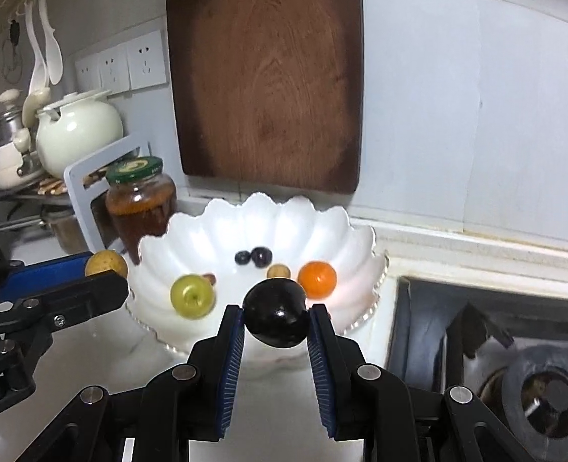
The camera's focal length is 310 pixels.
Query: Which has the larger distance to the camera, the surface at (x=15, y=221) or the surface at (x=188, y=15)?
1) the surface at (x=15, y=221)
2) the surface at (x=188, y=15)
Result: 1
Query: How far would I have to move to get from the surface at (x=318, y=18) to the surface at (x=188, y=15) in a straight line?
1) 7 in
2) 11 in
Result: 1
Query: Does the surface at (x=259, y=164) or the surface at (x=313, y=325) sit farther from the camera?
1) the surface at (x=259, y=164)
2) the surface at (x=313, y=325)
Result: 1
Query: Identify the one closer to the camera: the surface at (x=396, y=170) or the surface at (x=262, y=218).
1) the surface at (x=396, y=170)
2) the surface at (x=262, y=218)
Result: 1
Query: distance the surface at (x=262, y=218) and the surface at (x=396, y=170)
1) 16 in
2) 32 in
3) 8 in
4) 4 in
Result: 3
